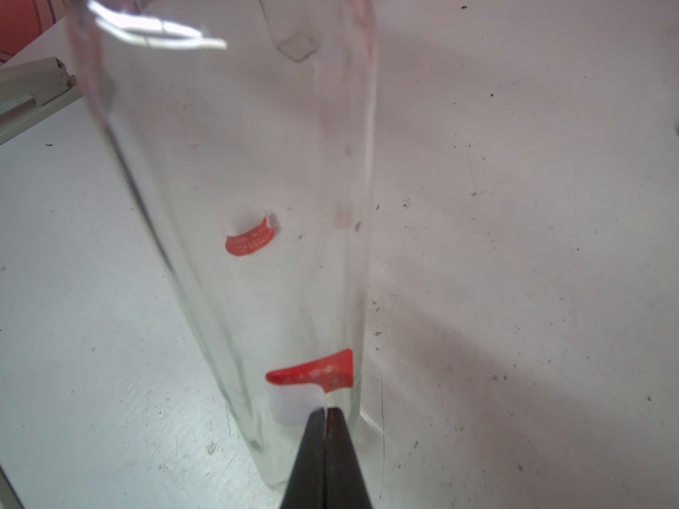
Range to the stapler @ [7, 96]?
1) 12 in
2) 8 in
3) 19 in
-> 1) 12 in
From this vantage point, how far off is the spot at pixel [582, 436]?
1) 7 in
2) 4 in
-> 1) 7 in
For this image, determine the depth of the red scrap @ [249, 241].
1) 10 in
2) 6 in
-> 1) 10 in
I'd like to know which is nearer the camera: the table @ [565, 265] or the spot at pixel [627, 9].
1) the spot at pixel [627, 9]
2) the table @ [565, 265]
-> 2) the table @ [565, 265]
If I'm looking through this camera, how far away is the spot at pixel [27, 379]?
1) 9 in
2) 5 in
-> 1) 9 in
